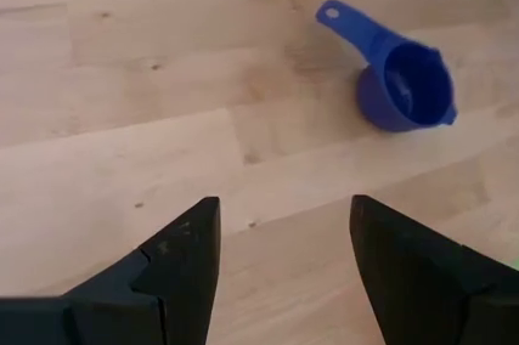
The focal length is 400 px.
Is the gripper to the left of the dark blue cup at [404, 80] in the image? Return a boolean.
true
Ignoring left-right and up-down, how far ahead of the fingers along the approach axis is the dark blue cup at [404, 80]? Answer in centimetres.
~26.9 centimetres
